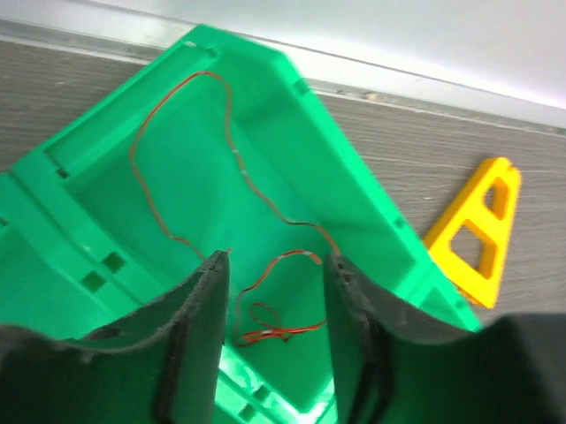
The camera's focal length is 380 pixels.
<question>If the camera panned right, would the green compartment tray at <65, 209>'s distance from the centre of the view grow?</question>
<answer>Yes.</answer>
<question>The yellow triangle would end up on which side, left or right, if the picture were turned through 180°?</question>
<answer>Left.</answer>
